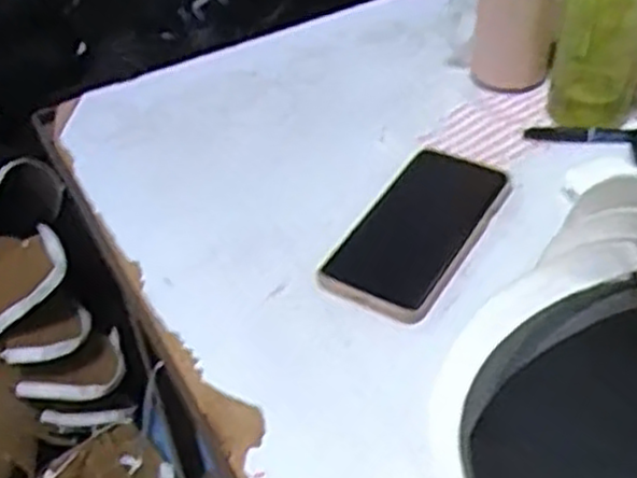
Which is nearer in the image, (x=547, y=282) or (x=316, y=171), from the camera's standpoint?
(x=547, y=282)

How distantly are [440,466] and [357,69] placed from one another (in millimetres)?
439

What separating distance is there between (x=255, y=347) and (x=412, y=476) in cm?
13.1

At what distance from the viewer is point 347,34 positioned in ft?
2.71

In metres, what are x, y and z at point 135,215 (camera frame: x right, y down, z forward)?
(-0.139, -0.018, 0.617)

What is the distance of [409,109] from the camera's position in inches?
28.04

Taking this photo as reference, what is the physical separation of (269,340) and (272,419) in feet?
0.19

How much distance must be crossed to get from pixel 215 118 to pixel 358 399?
0.31 m

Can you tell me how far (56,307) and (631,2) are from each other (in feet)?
3.02

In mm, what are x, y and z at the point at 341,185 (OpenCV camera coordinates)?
(18, -41, 628)

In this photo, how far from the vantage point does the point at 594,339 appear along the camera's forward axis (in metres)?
0.40

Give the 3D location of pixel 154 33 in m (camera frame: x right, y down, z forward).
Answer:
(-0.284, -0.355, 1.410)

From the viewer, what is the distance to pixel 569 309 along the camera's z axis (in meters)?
0.41

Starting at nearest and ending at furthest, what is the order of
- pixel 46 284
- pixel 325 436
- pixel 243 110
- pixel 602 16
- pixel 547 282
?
pixel 547 282
pixel 325 436
pixel 602 16
pixel 243 110
pixel 46 284

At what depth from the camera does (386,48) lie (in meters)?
0.80

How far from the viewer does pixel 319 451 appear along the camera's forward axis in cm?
46.3

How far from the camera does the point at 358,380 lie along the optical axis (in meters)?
0.50

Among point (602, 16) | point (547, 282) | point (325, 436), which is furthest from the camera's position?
point (602, 16)

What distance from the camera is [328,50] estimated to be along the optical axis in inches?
32.04

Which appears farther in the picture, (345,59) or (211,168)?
(345,59)

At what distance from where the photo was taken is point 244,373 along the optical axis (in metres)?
0.50

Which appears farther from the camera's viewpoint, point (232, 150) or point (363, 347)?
point (232, 150)

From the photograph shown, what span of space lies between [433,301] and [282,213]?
0.462 ft
